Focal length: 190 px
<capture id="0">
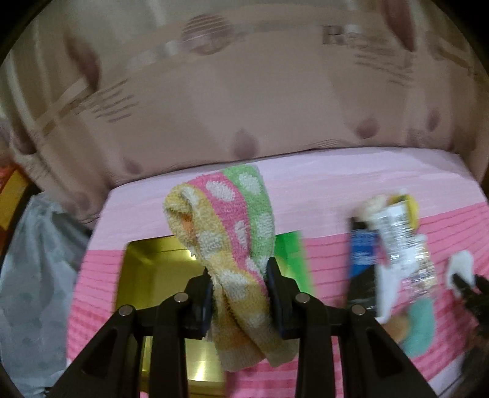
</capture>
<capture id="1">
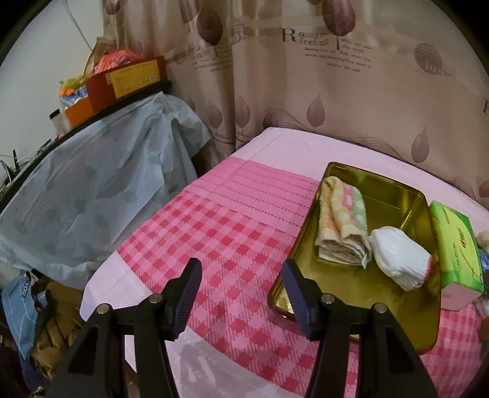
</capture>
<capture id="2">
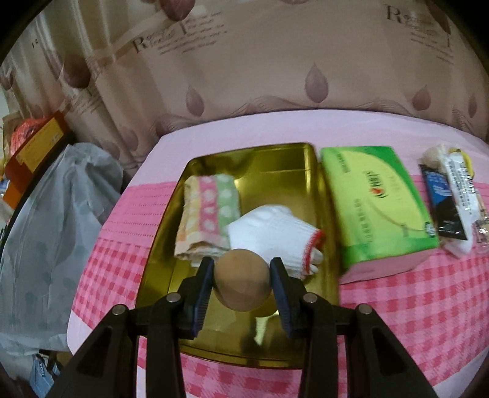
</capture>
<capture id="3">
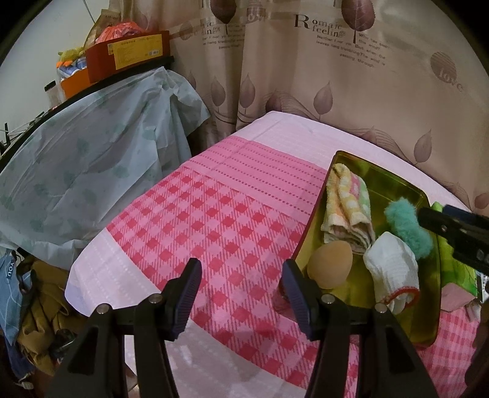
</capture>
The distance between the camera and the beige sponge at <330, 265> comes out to 141 mm.
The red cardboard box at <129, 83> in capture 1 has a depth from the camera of 441 mm.
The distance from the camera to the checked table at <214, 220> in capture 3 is 224 mm.
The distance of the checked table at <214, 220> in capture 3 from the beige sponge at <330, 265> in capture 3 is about 140 mm.
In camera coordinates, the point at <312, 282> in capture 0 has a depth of 225 mm.
